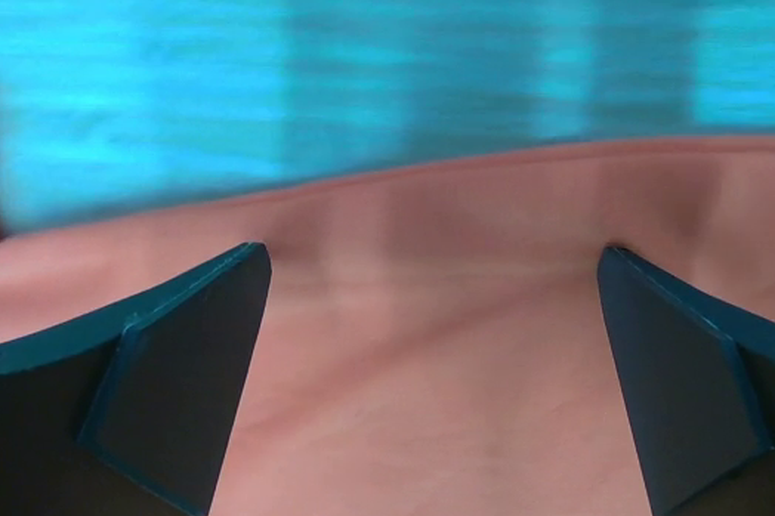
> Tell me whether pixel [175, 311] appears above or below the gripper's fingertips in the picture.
below
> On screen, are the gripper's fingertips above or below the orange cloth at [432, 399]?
above
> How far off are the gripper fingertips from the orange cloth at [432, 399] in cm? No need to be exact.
5 cm
